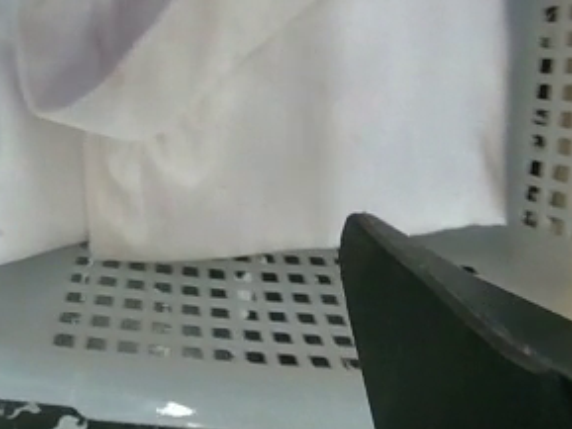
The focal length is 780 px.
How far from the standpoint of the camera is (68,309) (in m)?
0.26

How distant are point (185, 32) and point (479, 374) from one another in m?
0.20

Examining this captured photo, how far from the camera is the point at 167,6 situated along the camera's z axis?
0.830 ft

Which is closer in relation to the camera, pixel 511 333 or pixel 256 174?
pixel 511 333

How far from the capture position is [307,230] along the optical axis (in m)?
0.30

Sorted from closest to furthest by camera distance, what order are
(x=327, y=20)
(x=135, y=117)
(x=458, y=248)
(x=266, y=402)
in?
(x=266, y=402) < (x=135, y=117) < (x=327, y=20) < (x=458, y=248)

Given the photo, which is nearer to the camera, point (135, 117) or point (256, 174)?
point (135, 117)

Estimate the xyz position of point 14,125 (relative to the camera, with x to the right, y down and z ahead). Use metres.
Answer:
(-0.088, -0.029, 0.241)

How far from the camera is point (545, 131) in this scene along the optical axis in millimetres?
330

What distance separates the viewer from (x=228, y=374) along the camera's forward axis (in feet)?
0.81

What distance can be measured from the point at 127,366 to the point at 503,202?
0.526 feet

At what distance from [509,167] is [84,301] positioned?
188 millimetres

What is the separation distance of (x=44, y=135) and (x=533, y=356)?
0.20 meters

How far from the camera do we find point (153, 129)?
0.28 meters

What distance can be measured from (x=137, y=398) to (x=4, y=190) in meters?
0.08

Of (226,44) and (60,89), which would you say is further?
(226,44)

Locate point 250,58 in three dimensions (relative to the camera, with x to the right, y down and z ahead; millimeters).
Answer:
(-14, -59, 290)

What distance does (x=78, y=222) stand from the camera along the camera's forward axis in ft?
0.92

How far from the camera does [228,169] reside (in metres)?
0.29

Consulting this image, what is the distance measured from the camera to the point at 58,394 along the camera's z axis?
23.5 cm

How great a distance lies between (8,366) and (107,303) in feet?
0.17

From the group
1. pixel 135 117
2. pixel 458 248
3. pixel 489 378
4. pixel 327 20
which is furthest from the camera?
pixel 458 248

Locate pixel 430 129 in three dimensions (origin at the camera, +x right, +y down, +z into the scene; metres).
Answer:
(0.054, -0.033, 0.305)
